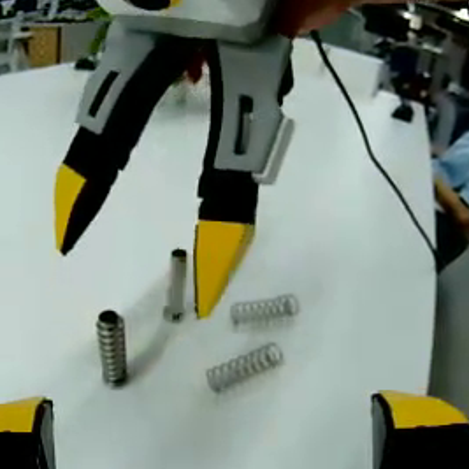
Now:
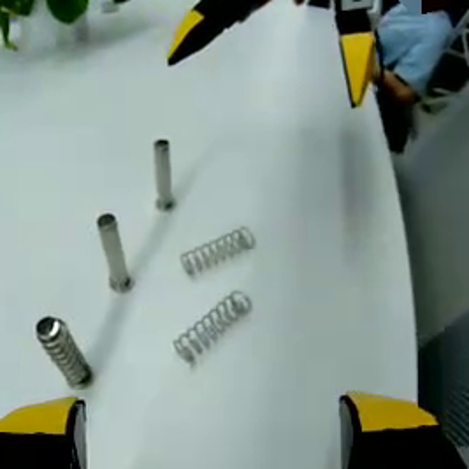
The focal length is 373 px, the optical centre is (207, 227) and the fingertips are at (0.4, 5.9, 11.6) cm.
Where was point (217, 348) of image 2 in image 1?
[245, 388]
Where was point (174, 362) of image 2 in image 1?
[204, 390]
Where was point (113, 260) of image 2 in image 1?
[173, 291]
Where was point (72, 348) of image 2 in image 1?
[121, 347]
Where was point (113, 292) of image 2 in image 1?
[164, 319]
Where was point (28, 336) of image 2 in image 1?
[79, 332]
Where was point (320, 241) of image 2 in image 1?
[355, 323]
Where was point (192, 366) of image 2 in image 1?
[219, 397]
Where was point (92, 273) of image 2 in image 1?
[154, 294]
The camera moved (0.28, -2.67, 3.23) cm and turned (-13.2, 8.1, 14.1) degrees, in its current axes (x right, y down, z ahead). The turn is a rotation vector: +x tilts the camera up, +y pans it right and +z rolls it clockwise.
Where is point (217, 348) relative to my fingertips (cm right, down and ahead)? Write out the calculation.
Match in image 1: (245, 388)
Lens distortion: too large to triangulate
Depth by eye ≈ 21.5 cm
Right of the camera ≈ 0.6 cm
Down from the camera ≈ 7.3 cm
Offset = (right, down, depth) - fingertips = (0.6, 7.3, 21.5) - (0.4, 5.9, 11.6) = (0.2, 1.4, 9.9) cm
Between the fingers? no
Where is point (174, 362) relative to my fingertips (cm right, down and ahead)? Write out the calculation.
Match in image 1: (204, 390)
Lens distortion: too large to triangulate
Depth by eye ≈ 20.8 cm
Right of the camera ≈ -1.9 cm
Down from the camera ≈ 7.9 cm
Offset = (right, down, depth) - fingertips = (-1.9, 7.9, 20.8) - (0.4, 5.9, 11.6) = (-2.3, 2.0, 9.2) cm
Between the fingers? no
